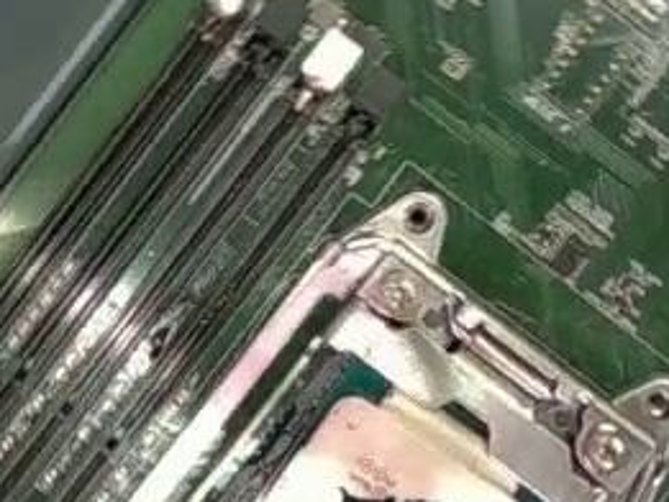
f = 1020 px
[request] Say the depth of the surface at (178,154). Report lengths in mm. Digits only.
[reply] 183
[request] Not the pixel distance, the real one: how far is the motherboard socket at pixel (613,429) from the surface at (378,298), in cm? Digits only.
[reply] 4.9
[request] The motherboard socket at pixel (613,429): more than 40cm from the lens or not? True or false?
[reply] false
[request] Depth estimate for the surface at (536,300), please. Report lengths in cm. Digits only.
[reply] 18.9
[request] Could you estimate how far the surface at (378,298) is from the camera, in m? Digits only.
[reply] 0.182
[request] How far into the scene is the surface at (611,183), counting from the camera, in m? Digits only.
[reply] 0.186
